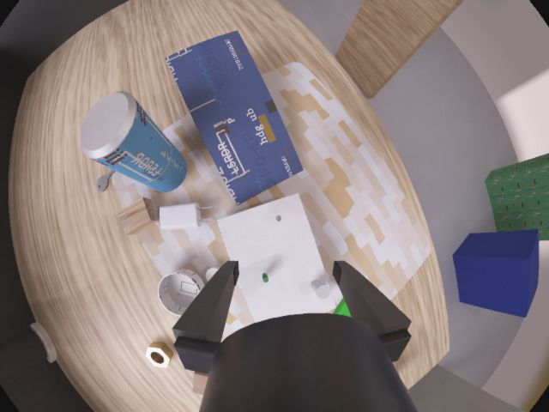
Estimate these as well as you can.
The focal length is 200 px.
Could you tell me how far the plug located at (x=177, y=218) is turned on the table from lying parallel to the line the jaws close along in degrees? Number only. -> 7
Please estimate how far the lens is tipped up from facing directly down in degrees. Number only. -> 9
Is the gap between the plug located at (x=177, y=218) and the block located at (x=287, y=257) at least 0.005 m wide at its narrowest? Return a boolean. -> true
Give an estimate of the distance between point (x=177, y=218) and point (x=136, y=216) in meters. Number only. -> 0.051
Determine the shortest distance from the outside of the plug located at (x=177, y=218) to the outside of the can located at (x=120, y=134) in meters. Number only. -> 0.017
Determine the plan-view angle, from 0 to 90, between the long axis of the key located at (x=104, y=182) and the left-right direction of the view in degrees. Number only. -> 44
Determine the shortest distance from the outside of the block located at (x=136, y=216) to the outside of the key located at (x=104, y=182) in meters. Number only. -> 0.054
